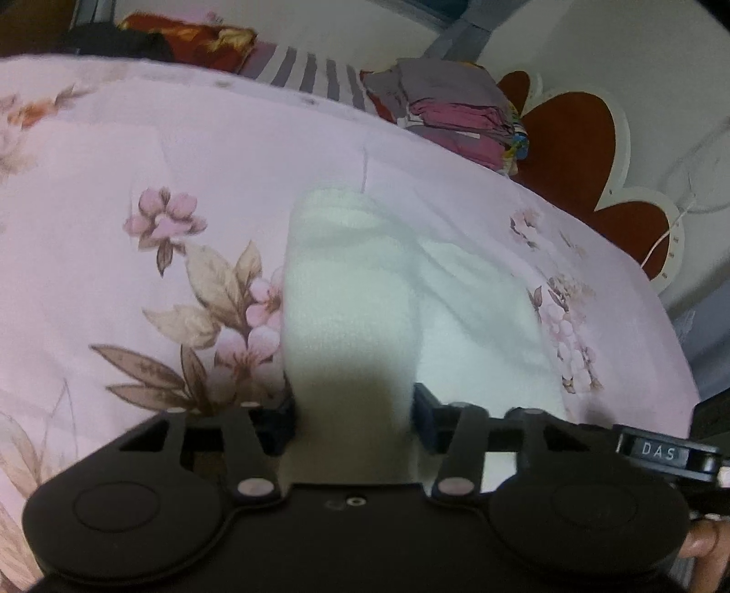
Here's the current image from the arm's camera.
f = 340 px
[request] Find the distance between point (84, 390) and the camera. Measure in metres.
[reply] 0.106 metres.
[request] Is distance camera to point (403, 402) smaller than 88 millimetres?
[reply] Nope.
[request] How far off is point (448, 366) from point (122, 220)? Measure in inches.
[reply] 7.9 inches.
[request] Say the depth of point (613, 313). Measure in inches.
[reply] 16.2 inches.
